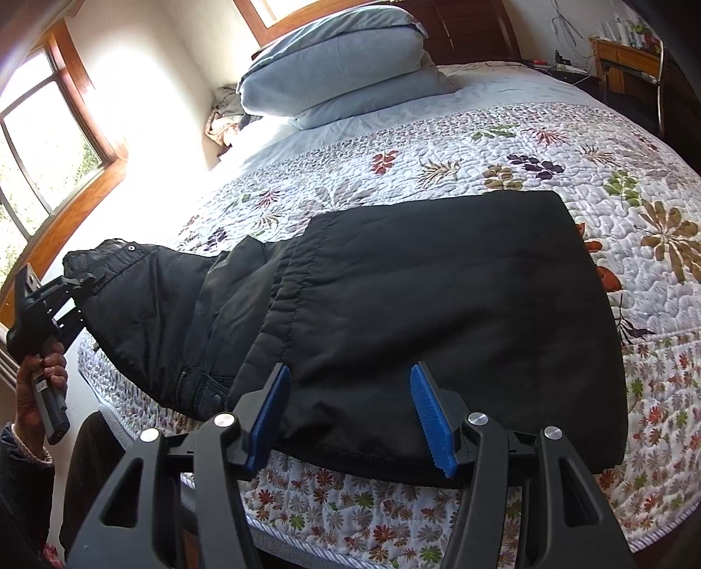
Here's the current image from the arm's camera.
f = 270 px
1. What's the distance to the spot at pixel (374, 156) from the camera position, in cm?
Around 47 cm.
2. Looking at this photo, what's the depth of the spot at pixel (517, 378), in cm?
Around 11 cm.
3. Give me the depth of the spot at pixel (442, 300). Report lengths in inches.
Around 6 in.
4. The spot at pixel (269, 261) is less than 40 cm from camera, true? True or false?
True.
